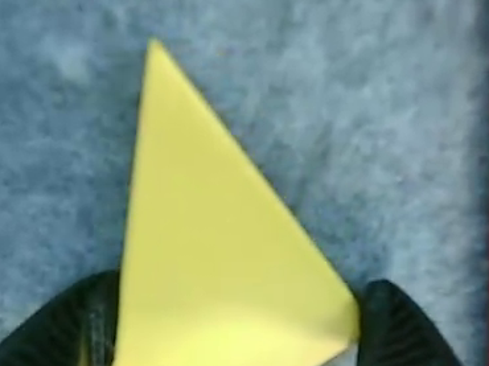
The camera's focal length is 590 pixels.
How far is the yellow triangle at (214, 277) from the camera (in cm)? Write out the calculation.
Actual span ≈ 4.2 cm
Opposite edges: (122, 267), (349, 292)
Apparent span = √((349 - 122)² + (292 - 267)²) = 228 px
Distance from the camera = focal length × actual span / apparent span = 590 × 4.2 / 228 = 10.9 cm
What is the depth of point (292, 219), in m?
0.11
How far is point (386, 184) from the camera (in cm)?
11.1
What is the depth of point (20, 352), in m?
0.09
